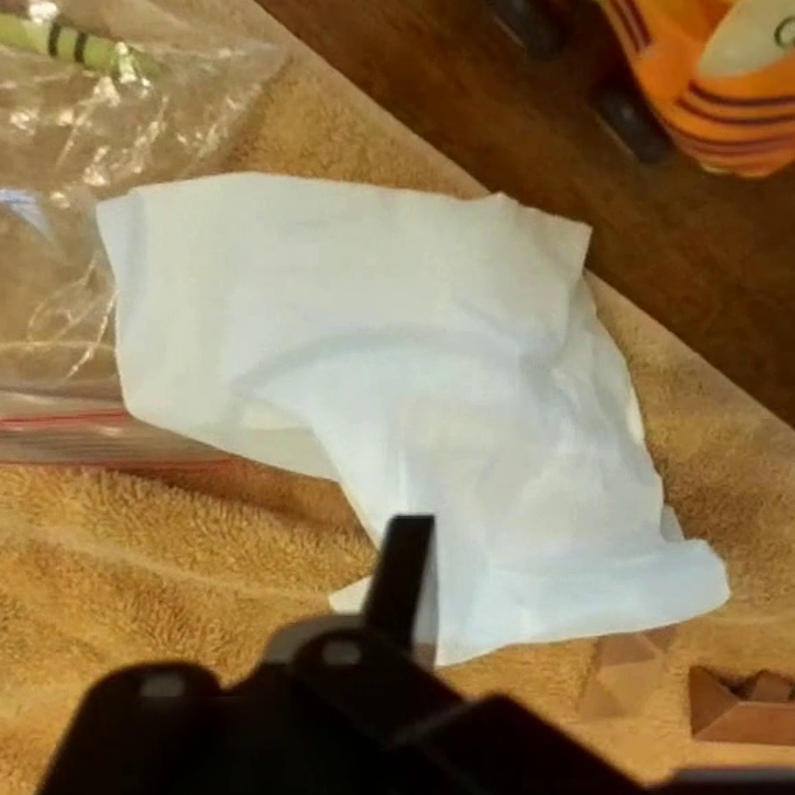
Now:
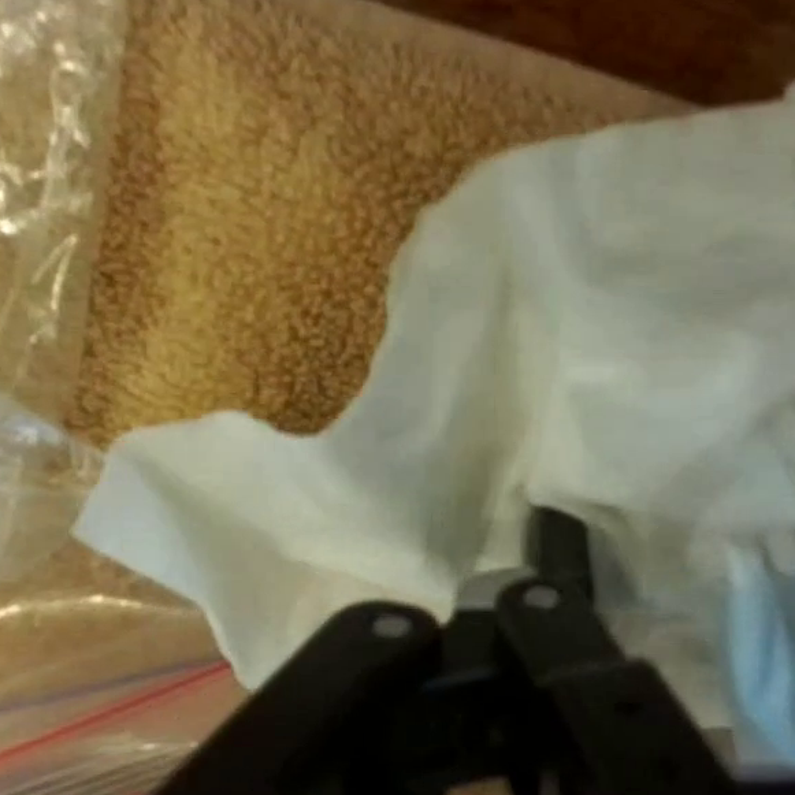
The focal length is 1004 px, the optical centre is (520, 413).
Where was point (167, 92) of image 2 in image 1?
[272, 115]
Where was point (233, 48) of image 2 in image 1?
[314, 110]
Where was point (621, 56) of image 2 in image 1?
[496, 182]
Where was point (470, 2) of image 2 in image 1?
[435, 131]
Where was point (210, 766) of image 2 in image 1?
on the gripper
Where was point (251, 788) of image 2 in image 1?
on the gripper
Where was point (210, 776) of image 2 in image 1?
on the gripper
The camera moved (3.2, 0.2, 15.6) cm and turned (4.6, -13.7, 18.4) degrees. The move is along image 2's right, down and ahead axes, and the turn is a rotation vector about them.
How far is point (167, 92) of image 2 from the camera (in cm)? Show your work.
In image 1: (272, 115)
Lens distortion: small
Corrected for the turn = (272, 115) rotated by (-4.6, 13.7, -18.4) degrees = (452, 260)
Disparity in x = 452 - 167 = 285 px
Pixels from centre = 452 - 520 = -68 px
Depth = (focal length × move right - pixels from centre × move ahead) / disparity = (1004 × 3.2 - (-68) × 15.6) / 285 = (3212.8 - (-1060.8)) / 285 = 4273.6 / 285 = 15.0 cm
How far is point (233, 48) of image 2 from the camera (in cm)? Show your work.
In image 1: (314, 110)
Lens distortion: small
Corrected for the turn = (314, 110) rotated by (-4.6, 13.7, -18.4) degrees = (486, 241)
Disparity in x = 486 - 233 = 253 px
Pixels from centre = 486 - 520 = -34 px
Depth = (focal length × move right - pixels from centre × move ahead) / disparity = (1004 × 3.2 - (-34) × 15.6) / 253 = (3212.8 - (-530.4)) / 253 = 3743.2 / 253 = 14.8 cm
